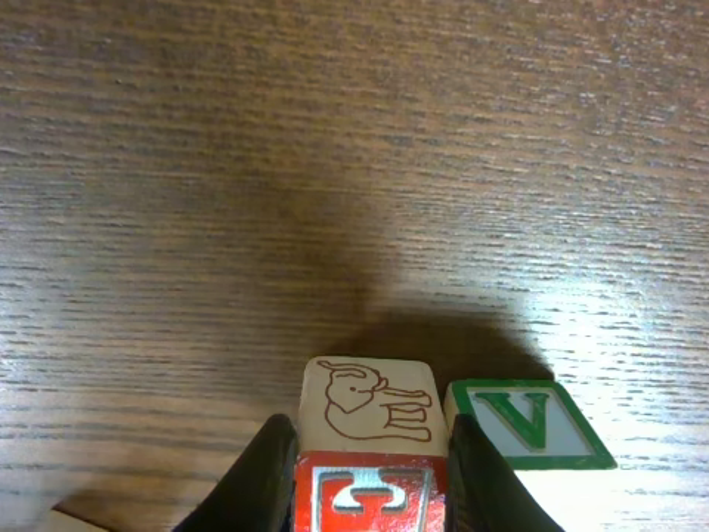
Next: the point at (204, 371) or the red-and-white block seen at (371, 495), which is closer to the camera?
In the depth comparison of the point at (204, 371) and the red-and-white block seen at (371, 495), the closer one is the red-and-white block seen at (371, 495).

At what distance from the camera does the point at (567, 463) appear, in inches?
The point at (567, 463) lies at roughly 3.8 inches from the camera.

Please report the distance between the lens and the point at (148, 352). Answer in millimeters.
In camera coordinates, the point at (148, 352) has a depth of 112 millimeters.

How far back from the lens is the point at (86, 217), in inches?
The distance from the camera to the point at (86, 217) is 3.9 inches.

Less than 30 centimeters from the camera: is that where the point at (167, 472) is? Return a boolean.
true

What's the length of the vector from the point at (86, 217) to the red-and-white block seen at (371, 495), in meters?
The 3D distance between the point at (86, 217) and the red-and-white block seen at (371, 495) comes to 0.078 meters.

